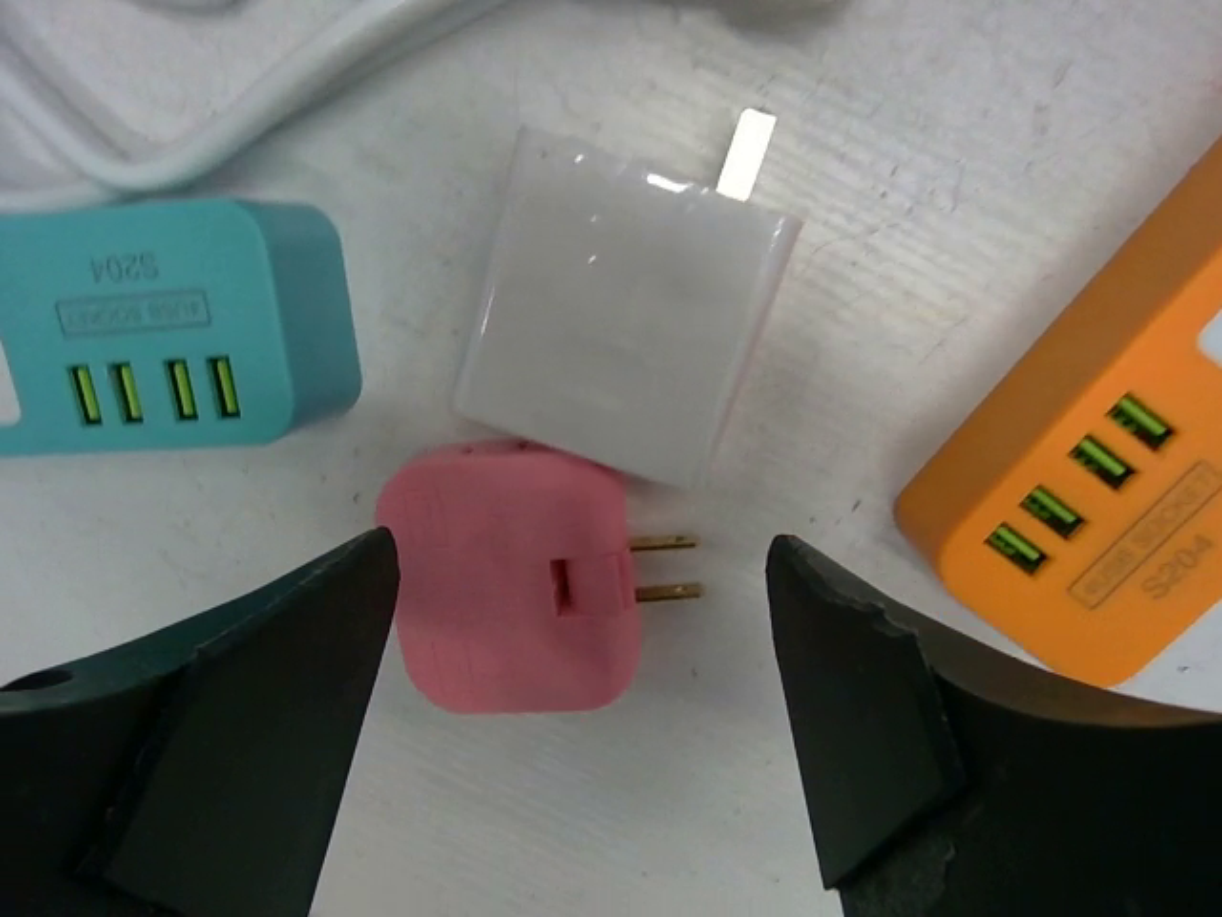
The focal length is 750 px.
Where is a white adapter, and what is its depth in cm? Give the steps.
Location: (634, 277)
Edge pixels: (495, 243), (767, 311)
Size in the image = sqrt((767 - 495)^2 + (311 - 243)^2) = 280 px
True size ≈ 5.2 cm
Depth = focal length * true size / size in the image = 750 * 5.2 / 280 = 13.9 cm
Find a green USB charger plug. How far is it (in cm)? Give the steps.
Location: (176, 323)
Edge pixels: (172, 203), (181, 447)
Size in the image = sqrt((181 - 172)^2 + (447 - 203)^2) = 244 px
True size ≈ 4.8 cm
Depth = focal length * true size / size in the image = 750 * 4.8 / 244 = 14.8 cm
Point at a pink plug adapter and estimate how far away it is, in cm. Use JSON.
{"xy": [516, 616], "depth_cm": 17.3}
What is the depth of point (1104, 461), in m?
0.137
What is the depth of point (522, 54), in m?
0.155
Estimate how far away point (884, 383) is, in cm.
16.6
